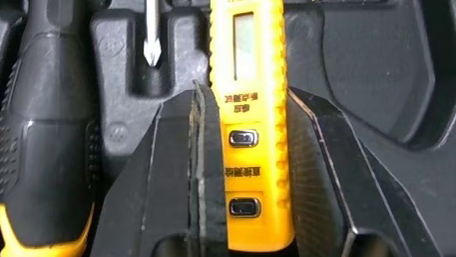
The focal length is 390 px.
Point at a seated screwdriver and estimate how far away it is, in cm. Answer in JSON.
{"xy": [44, 134], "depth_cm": 9.5}
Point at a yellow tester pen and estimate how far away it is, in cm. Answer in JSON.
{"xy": [244, 32], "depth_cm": 9.6}
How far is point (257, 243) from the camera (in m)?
0.083
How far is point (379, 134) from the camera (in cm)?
10.4
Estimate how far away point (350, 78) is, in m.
0.115
